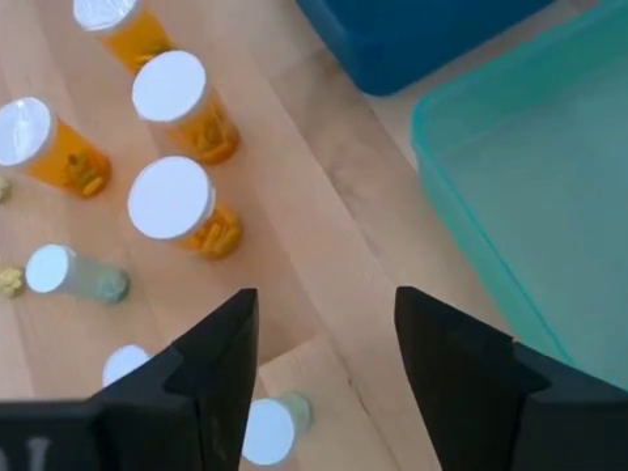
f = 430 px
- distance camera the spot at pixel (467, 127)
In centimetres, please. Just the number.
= 24.1
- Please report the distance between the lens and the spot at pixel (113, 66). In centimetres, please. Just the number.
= 31.6
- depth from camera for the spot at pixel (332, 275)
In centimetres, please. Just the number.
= 24.6
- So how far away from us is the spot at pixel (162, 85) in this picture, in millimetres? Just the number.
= 222
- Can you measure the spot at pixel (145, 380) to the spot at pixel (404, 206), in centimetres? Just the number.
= 20.8
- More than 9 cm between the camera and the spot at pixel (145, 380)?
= No.
